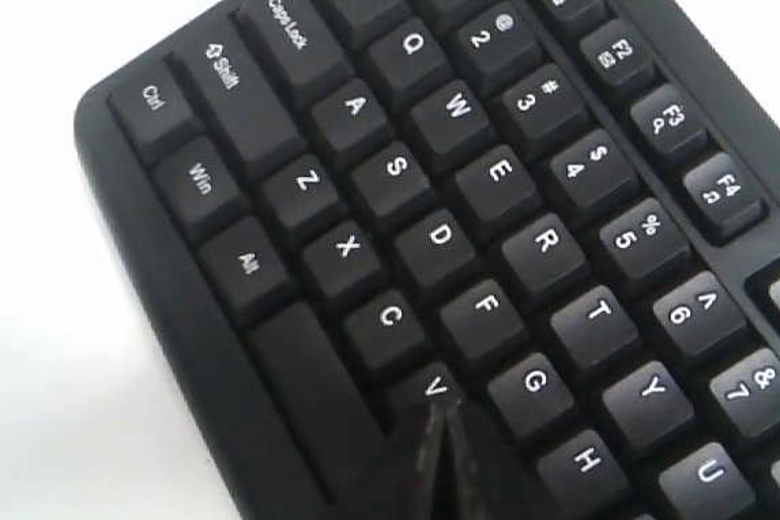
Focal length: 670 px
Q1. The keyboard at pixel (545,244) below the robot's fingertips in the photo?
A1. No

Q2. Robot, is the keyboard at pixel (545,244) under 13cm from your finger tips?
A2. Yes

